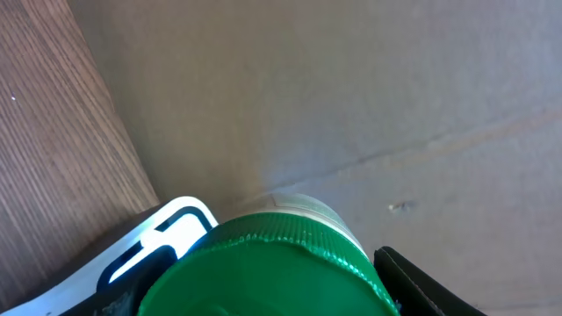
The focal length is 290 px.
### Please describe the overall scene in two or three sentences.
A green, ridged, lid-like object is held close to the camera, with dark gripper parts on either side of it. Behind it lies a broad, flat, brown surface resembling cardboard, beside a darker surface with a wood grain. A white object with a dark outlined shape is also partly visible.

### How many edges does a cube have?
Twelve edges

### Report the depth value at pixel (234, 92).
25.8 cm

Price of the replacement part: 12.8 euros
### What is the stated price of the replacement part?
12.8 euros

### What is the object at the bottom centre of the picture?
It is a green, rounded object with a ridged edge, resembling a cap or lid.

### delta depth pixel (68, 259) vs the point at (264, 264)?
14.5 cm

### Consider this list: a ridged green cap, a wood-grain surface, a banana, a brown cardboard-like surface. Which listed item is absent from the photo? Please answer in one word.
Banana

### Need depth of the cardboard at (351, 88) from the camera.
21.8 cm

